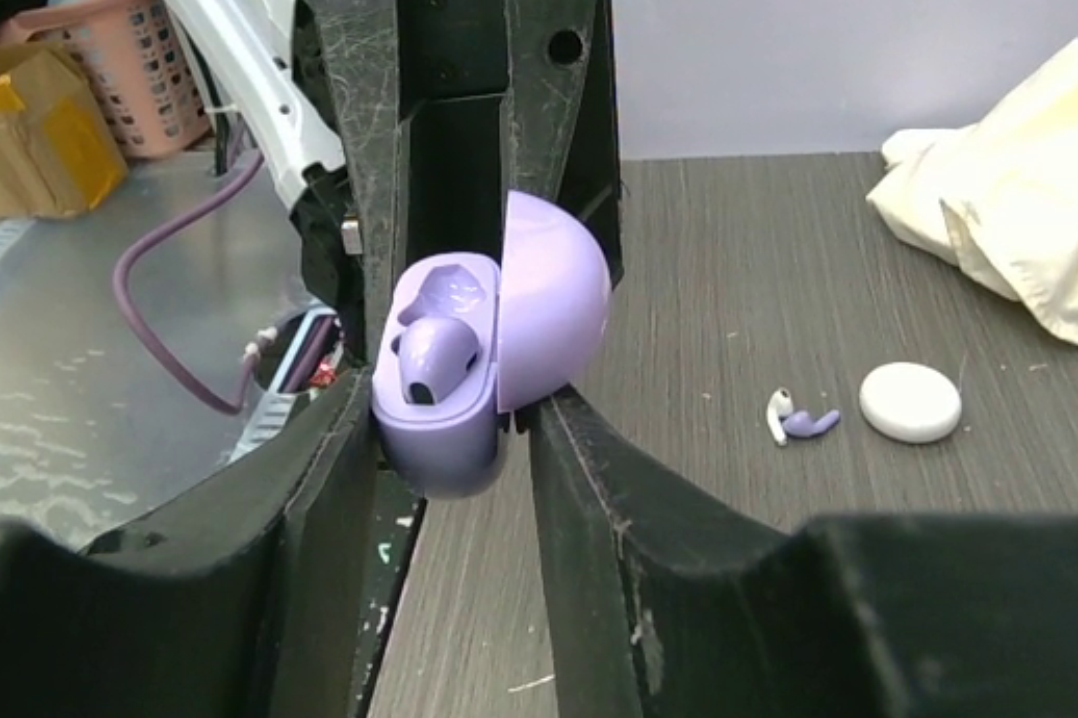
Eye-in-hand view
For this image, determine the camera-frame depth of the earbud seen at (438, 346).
12.8 centimeters.
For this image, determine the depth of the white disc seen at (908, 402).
43.1 centimeters.
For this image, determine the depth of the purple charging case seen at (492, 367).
13.1 centimeters.
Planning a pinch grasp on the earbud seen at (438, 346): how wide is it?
1.3 centimeters.
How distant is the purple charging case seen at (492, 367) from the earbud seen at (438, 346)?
1.0 centimeters.
